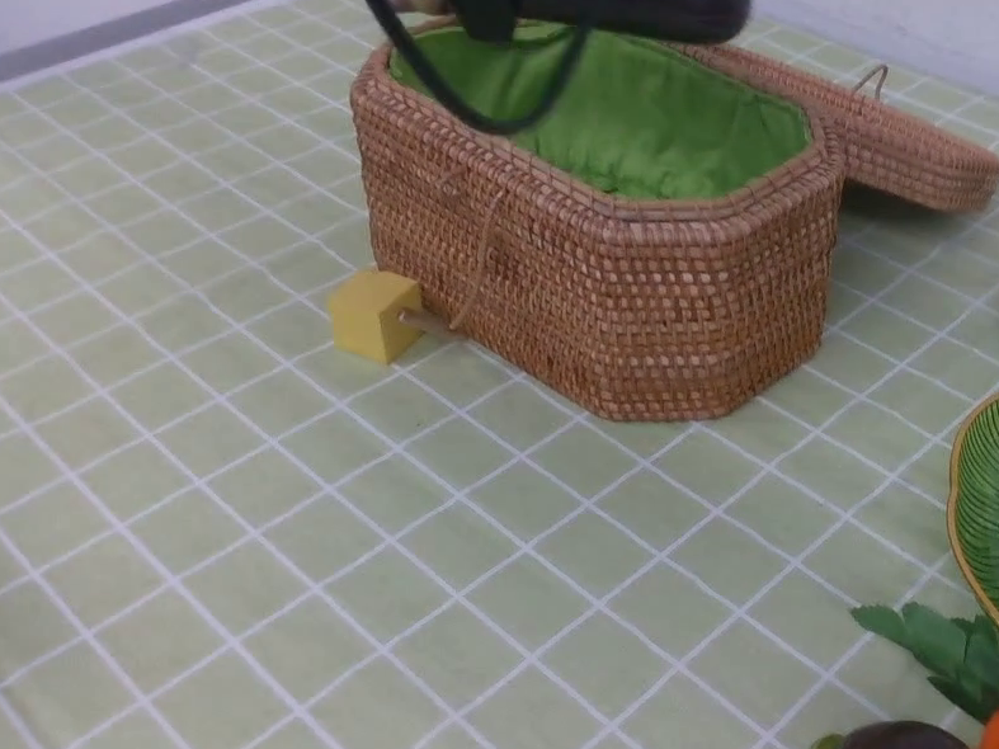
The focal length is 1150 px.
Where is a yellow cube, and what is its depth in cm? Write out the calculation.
Location: (380, 295)
Opposite edges: (374, 271), (374, 359)
Span in pixels = 359 - 271 = 88 px
Actual span ≈ 4.7 cm
Distance = focal length * actual span / span in pixels = 1150 * 4.7 / 88 = 61.4 cm
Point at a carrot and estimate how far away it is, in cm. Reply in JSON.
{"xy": [971, 659], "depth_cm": 45.3}
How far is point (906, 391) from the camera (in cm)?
61.4
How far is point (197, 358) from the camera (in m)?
0.611
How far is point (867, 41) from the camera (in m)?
0.946
